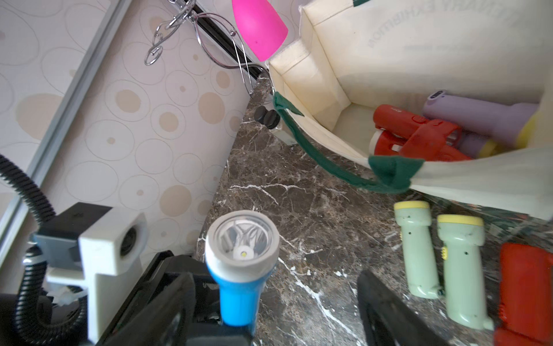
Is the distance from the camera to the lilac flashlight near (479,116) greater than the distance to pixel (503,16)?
yes

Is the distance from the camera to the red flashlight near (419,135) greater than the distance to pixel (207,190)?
no

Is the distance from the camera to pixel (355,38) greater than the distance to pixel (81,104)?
no

